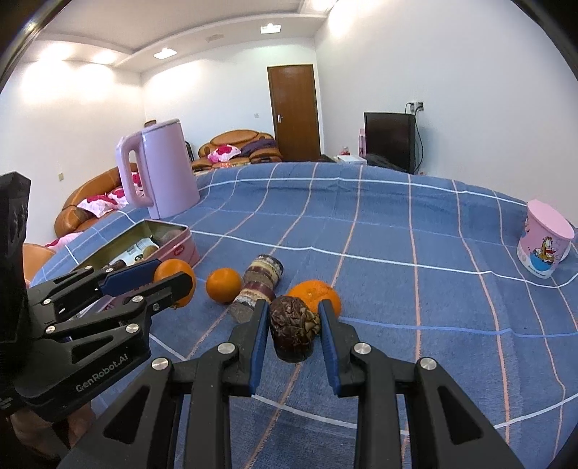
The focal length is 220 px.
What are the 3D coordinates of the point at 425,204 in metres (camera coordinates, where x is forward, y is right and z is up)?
(0.310, 0.217, 0.071)

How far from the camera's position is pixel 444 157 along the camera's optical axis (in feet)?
3.619

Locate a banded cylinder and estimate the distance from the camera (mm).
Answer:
[258, 285], 191 mm

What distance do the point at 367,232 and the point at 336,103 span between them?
345.5cm

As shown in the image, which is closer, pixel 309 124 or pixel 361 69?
pixel 361 69

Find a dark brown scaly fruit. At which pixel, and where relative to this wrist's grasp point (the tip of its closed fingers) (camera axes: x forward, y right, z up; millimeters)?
[293,332], offset (-30, 0, -3)

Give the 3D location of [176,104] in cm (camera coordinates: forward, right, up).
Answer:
(323.0, -225.3, 280.7)

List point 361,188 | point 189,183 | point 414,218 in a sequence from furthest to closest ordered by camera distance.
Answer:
point 189,183 > point 361,188 > point 414,218

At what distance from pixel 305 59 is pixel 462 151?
3.850m

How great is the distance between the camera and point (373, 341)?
0.159 m

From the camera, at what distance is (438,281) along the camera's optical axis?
0.202 metres

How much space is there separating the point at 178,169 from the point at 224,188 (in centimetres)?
11.9

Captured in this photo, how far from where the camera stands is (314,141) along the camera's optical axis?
4.072 metres

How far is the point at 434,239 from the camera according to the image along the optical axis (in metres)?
0.271

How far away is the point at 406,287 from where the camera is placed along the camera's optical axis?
204 millimetres

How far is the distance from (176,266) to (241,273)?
0.106 m

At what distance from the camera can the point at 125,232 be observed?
0.977 feet

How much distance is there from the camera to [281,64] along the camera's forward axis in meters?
3.140

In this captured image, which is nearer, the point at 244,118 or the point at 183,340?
the point at 183,340
